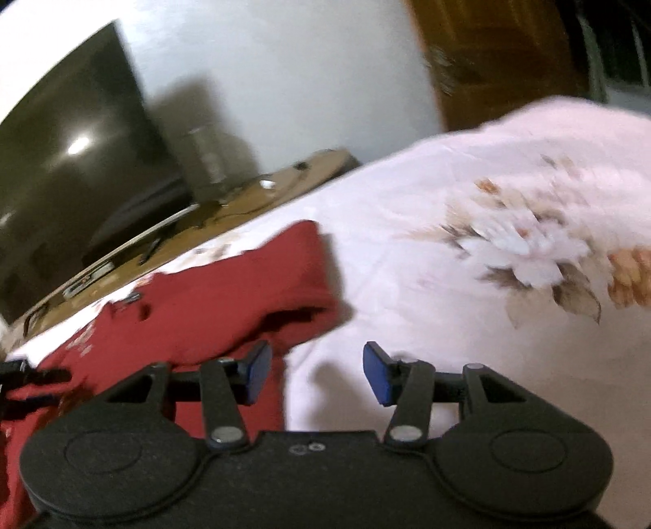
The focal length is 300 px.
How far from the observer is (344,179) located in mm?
457

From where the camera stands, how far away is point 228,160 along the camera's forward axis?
1.062 m

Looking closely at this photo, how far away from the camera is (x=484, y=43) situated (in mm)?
861

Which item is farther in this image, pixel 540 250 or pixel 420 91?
pixel 420 91

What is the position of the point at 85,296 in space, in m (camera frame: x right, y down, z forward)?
(-0.802, 0.070, 0.829)

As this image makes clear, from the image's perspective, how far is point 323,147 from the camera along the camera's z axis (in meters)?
1.134

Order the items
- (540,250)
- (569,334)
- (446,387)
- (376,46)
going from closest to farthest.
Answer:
1. (446,387)
2. (569,334)
3. (540,250)
4. (376,46)

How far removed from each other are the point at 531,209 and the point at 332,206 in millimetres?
244

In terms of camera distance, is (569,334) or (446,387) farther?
(569,334)

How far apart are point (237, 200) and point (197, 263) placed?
61.9cm

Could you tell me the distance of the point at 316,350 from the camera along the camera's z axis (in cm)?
19.3

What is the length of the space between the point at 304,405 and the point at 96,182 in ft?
3.125

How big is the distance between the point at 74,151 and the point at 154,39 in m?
0.522

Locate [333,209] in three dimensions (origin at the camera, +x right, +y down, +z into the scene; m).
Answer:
(0.021, -0.084, 0.376)

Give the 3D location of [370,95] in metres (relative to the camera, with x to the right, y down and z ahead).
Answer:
(0.221, -0.739, 1.064)

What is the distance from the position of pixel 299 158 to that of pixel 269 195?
33.3 centimetres

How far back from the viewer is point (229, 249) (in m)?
0.391

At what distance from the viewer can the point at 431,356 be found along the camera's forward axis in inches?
6.13

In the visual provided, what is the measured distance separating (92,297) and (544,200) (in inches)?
43.94

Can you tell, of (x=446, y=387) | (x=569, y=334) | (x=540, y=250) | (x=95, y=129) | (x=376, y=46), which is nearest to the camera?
(x=446, y=387)

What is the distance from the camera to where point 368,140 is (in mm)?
1163

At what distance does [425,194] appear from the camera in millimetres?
317
